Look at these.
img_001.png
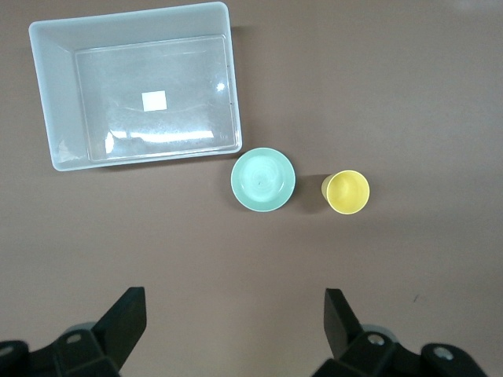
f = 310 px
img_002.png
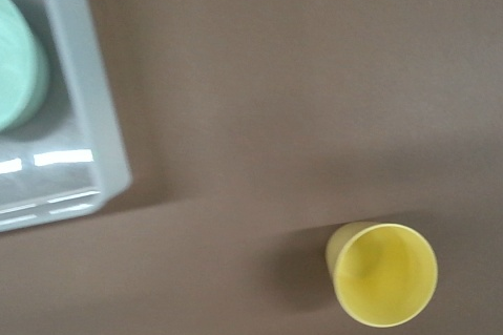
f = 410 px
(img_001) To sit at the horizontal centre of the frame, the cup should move left.
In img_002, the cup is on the right.
